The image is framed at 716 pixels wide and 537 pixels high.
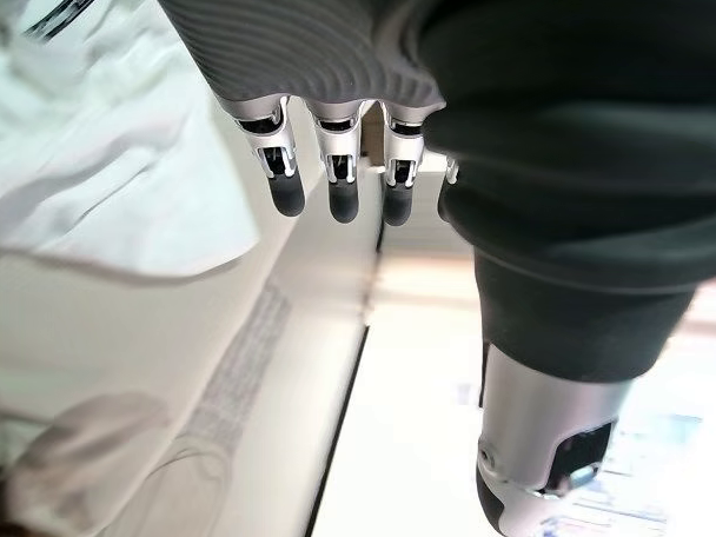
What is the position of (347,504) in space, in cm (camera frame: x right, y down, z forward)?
(-5.2, 132.2, 197.8)

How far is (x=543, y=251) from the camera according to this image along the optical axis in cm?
6.3

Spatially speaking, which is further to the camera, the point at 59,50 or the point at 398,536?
the point at 398,536

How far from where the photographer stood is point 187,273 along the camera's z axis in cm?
39.2

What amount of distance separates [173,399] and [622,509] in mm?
2132

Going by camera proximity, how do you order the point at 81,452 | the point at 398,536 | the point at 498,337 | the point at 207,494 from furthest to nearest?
the point at 398,536 → the point at 207,494 → the point at 81,452 → the point at 498,337

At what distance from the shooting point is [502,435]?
0.111 meters

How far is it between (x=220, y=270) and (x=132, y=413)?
0.195 metres

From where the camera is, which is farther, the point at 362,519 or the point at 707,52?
the point at 362,519

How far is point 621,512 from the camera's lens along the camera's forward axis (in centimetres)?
163.8

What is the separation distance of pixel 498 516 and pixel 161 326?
0.381 metres

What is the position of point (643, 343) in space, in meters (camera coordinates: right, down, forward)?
(0.058, 0.015, 0.073)

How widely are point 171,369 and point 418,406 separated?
2.036 meters

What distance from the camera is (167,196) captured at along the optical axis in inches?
12.81

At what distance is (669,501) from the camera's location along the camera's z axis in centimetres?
162.8

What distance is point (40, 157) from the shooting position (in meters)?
0.240

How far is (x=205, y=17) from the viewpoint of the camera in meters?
0.072

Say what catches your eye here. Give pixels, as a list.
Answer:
- garment (84, 156)
